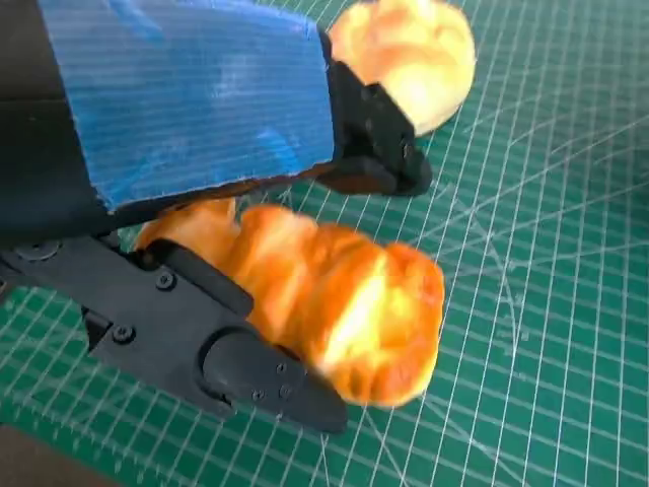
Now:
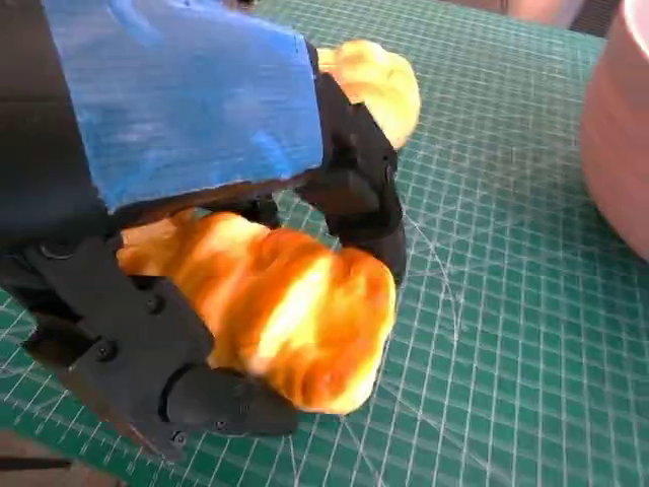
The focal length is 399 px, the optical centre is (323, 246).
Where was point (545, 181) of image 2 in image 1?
[631, 148]
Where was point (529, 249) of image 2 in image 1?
[609, 237]
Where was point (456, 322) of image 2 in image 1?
[516, 330]
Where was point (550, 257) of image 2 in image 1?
[635, 247]
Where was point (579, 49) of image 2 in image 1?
out of view
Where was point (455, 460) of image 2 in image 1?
out of view
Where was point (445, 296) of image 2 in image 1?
[503, 299]
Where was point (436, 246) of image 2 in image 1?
[493, 237]
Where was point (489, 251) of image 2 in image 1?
[558, 241]
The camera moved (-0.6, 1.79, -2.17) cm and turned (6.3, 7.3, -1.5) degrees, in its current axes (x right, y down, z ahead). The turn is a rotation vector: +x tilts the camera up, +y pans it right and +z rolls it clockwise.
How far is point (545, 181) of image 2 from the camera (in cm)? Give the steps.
Match in image 1: (631, 148)
Lens distortion: small
Corrected for the turn = (631, 148) rotated by (-6.3, -7.3, 1.5) degrees = (554, 206)
Disparity in y = 206 - 181 = 25 px
Pixels from centre = 206 - 246 = -40 px
Depth = (focal length · move down - pixels from centre · move ahead) / disparity = (399 · 1.79 - (-40) · (-2.17)) / 25 = (714.21 - 86.8) / 25 = 627.41 / 25 = 25.1 cm
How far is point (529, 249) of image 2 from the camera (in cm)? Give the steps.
Match in image 1: (609, 237)
Lens distortion: small
Corrected for the turn = (609, 237) rotated by (-6.3, -7.3, 1.5) degrees = (539, 286)
Disparity in y = 286 - 249 = 37 px
Pixels from centre = 286 - 246 = 40 px
Depth = (focal length · move down - pixels from centre · move ahead) / disparity = (399 · 1.79 - 40 · (-2.17)) / 37 = (714.21 - (-86.8)) / 37 = 801.01 / 37 = 21.6 cm
